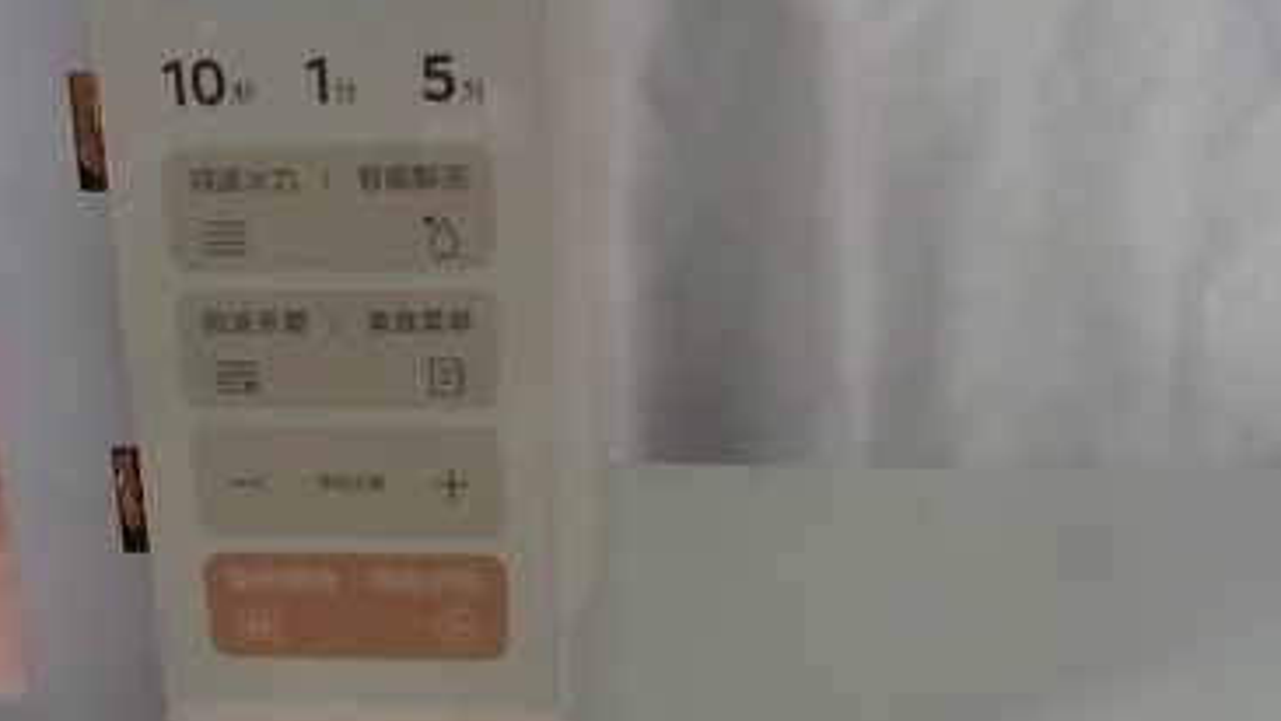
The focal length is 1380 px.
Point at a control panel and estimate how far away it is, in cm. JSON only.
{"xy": [323, 267], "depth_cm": 24.9}
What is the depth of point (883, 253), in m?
0.574
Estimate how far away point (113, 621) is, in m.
0.282
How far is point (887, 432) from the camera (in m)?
0.598
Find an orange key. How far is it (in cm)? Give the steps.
Location: (362, 607)
Edges: (208, 607), (505, 607)
Size in the image = 505 - 208 = 297 px
Real size ≈ 5.9 cm
Depth = focal length · real size / size in the image = 1380 · 5.9 / 297 = 27.4 cm
